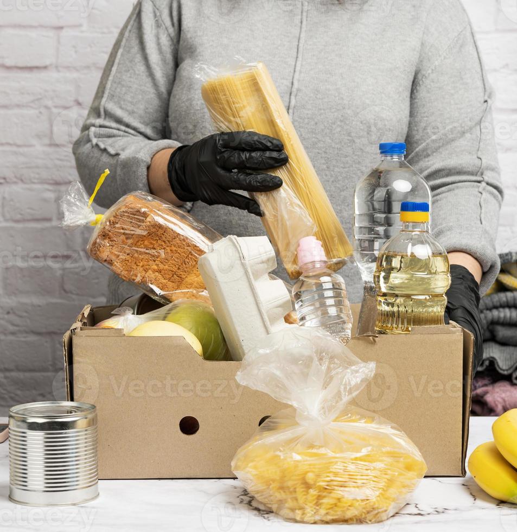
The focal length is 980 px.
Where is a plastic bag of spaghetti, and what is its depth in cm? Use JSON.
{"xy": [298, 175], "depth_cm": 124.2}
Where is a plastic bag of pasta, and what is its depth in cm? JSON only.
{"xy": [323, 435], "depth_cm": 96.1}
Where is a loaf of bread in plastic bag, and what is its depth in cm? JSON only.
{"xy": [152, 245], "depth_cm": 121.6}
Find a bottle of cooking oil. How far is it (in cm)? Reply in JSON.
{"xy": [410, 275], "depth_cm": 108.3}
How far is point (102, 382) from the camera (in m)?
1.044
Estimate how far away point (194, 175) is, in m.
1.366
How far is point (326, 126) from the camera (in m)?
1.581
